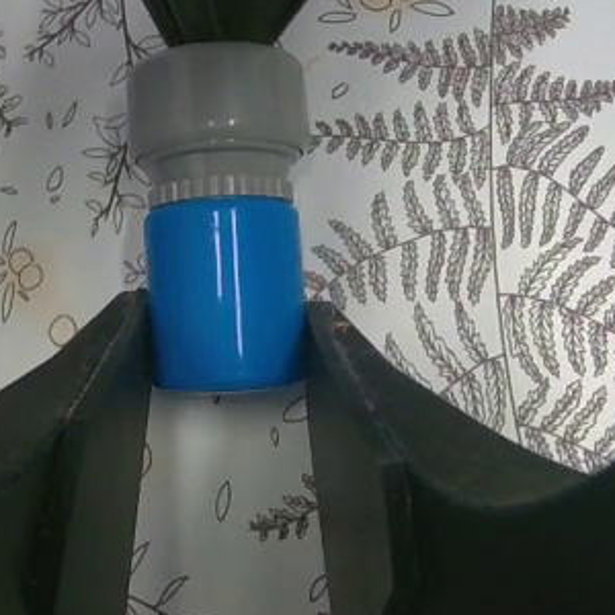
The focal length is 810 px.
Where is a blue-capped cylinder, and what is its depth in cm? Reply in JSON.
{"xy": [216, 109], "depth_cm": 13.3}
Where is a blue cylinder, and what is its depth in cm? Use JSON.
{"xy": [224, 253], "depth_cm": 13.1}
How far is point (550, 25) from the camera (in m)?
0.164
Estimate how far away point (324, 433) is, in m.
0.119
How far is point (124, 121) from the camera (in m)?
0.166
